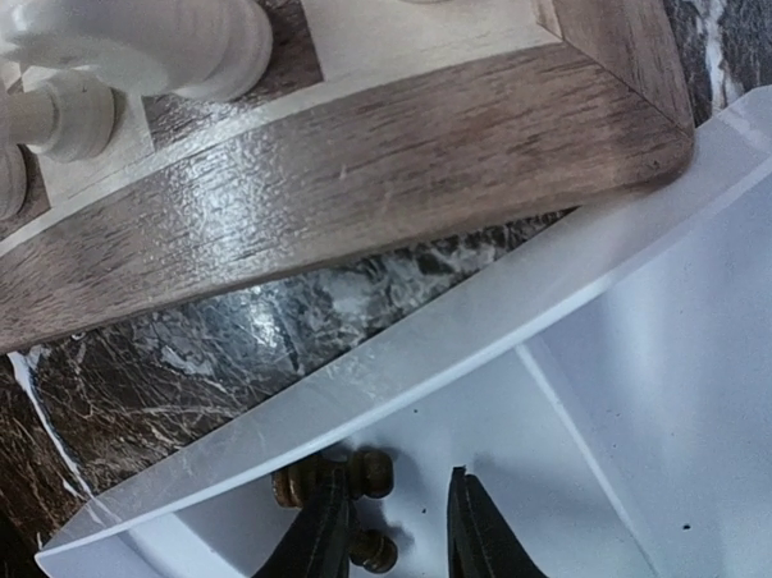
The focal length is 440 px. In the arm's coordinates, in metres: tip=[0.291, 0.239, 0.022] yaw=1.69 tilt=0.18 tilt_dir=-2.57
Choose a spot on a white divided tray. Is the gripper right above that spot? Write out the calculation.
White divided tray: pixel (621, 376)
Where the gripper would land: (401, 474)
Error right in the image ~ 0.050 m
Error up in the image ~ 0.028 m
Image right, in the arm's axes = (cos(yaw), sin(yaw)) = (cos(1.69), sin(1.69)) = (-0.119, 0.993)
Image up, in the arm's axes = (-sin(yaw), cos(yaw)) = (-0.993, -0.119)
Move = error right * image right + error up * image up = 0.050 * (-0.119, 0.993) + 0.028 * (-0.993, -0.119) = (-0.034, 0.046) m
New position = tip + move = (0.291, 0.239) + (-0.034, 0.046) = (0.257, 0.285) m
Length of the move = sqrt((-0.034)**2 + 0.046**2) = 0.057 m
Lined up (within 0.02 m)? 0.057 >= 0.02, so no
